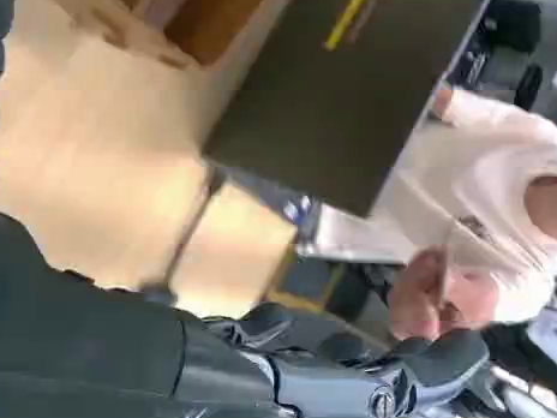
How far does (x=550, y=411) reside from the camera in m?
1.752

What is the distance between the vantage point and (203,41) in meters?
0.361

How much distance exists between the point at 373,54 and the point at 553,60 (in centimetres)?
292.8

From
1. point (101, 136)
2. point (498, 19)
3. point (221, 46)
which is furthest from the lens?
point (498, 19)

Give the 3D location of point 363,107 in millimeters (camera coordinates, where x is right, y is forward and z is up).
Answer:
(71, 423, 84)

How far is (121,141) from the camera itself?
0.500 m

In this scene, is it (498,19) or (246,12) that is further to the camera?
(498,19)

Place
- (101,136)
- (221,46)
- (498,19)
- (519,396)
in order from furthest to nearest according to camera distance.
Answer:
(498,19) → (519,396) → (101,136) → (221,46)

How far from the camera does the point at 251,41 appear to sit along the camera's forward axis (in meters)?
0.561

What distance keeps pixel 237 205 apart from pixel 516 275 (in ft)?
1.821

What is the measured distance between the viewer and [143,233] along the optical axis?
1.812ft

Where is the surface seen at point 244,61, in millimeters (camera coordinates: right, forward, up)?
(-35, 565, 157)

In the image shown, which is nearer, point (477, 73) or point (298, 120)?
point (298, 120)

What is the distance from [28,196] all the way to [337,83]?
274 millimetres

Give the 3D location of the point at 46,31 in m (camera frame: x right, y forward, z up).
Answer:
(-0.171, 0.411, 0.132)

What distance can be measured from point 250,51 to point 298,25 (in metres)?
0.059

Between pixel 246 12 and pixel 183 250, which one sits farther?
pixel 183 250

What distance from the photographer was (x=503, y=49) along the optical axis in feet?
10.036

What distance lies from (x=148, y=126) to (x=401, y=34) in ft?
0.825

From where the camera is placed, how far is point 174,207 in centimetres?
57.3

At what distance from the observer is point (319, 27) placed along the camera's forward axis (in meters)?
0.515

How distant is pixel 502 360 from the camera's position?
1.913 metres

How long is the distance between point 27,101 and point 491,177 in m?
0.785
